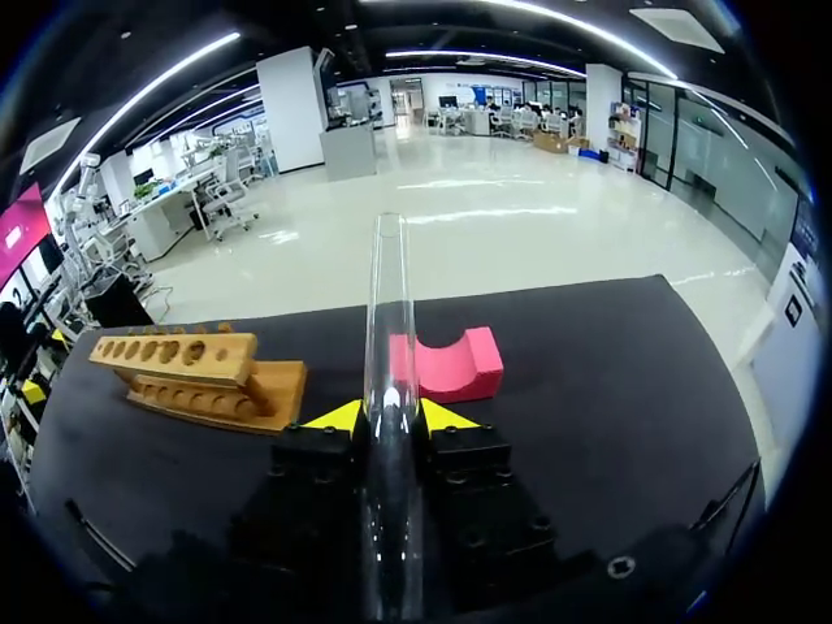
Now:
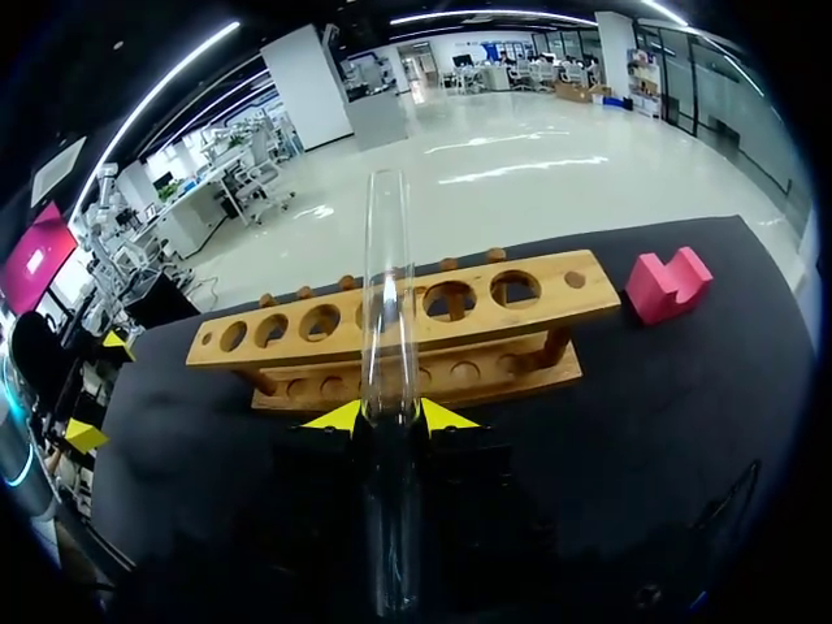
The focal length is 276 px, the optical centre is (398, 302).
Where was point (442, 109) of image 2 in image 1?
[421, 148]
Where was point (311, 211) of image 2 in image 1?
[272, 235]
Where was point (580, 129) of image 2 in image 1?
[549, 179]
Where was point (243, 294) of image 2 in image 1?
[195, 308]
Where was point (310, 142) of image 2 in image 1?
[285, 164]
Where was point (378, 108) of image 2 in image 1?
[352, 141]
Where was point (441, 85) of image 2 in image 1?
[425, 123]
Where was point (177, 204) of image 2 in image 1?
[149, 206]
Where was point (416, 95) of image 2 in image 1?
[400, 130]
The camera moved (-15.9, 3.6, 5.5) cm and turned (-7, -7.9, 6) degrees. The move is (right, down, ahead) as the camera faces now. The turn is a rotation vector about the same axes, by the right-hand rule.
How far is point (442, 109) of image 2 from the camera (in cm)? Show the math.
Same point in image 1: (421, 148)
Lens distortion: too large to triangulate
Estimated depth ≈ 392.9 cm
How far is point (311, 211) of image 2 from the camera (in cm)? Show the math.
Same point in image 1: (272, 235)
Lens distortion: too large to triangulate
Estimated depth ≈ 239.5 cm
